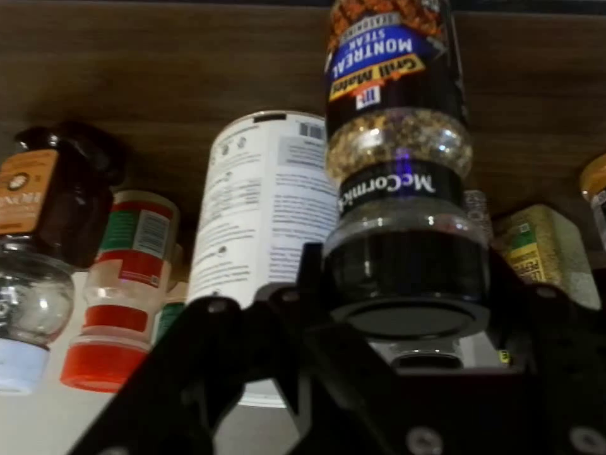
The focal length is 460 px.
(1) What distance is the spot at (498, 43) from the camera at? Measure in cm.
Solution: 21.9 cm
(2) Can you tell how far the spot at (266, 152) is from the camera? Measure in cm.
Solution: 25.9 cm
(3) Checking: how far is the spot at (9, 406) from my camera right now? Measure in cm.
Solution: 53.3 cm
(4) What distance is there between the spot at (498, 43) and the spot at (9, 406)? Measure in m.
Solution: 0.604 m
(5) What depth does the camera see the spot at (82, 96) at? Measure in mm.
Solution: 261 mm
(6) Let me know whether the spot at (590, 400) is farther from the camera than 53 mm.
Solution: yes
